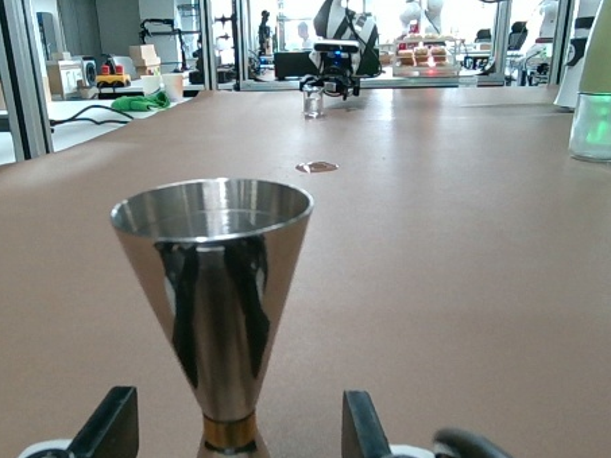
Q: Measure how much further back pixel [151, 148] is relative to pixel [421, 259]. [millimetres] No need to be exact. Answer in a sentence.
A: The gap is 450 mm.
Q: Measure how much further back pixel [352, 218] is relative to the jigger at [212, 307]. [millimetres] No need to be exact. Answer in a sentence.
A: The gap is 378 mm.
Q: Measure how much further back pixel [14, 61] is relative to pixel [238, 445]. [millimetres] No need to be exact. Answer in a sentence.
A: The gap is 514 mm.
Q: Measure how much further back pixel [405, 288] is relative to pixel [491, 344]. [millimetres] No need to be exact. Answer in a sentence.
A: The gap is 63 mm.
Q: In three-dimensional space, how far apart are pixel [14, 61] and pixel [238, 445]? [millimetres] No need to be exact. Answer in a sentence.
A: The distance is about 688 mm.
